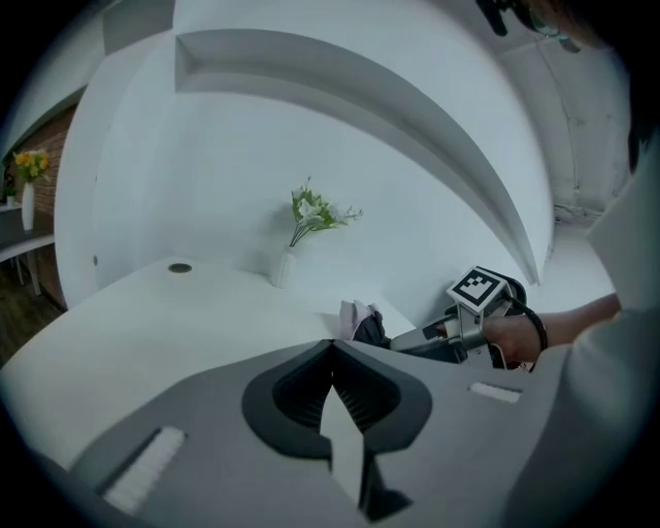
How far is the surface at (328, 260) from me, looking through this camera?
Around 53.4 centimetres.
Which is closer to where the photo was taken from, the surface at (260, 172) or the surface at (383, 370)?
The surface at (383, 370).
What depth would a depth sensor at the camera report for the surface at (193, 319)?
Around 21.6 centimetres.
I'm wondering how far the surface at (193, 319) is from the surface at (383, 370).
Around 31.2 centimetres.
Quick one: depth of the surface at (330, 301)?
Around 45.3 centimetres.
